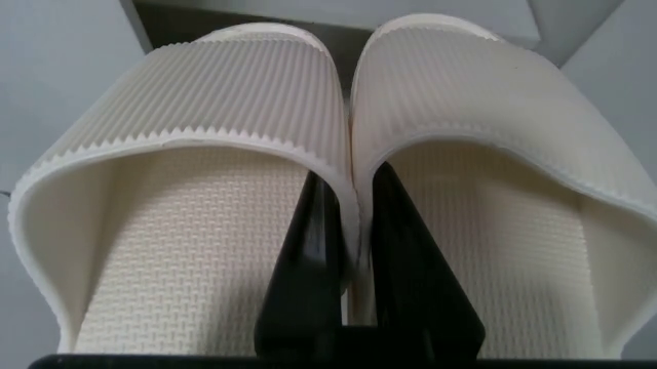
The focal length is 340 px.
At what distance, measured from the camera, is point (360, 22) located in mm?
221

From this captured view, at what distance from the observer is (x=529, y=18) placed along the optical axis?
0.789 feet
